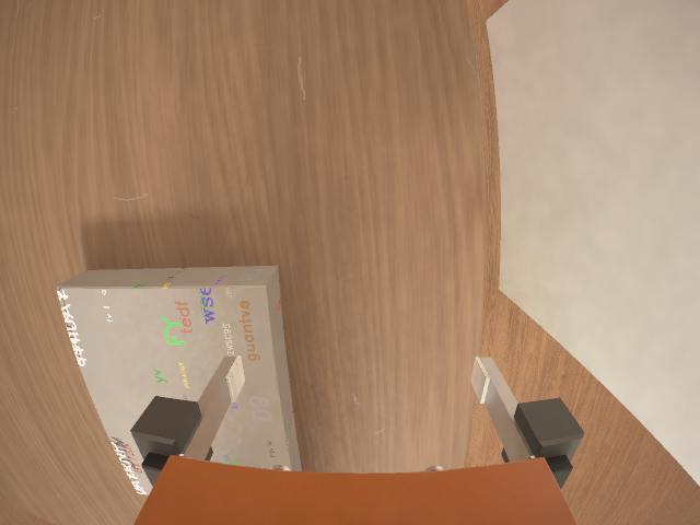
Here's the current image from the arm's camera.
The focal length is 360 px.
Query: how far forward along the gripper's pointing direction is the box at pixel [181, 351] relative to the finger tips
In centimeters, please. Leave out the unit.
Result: 1.8
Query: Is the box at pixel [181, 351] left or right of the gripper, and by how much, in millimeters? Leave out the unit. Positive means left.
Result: 80
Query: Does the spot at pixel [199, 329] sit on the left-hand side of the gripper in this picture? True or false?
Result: true
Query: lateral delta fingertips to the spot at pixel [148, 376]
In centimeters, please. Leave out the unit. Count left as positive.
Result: 10.3
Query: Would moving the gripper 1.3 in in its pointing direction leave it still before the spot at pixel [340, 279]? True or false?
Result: true
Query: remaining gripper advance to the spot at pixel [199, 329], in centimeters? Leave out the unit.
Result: 1.9
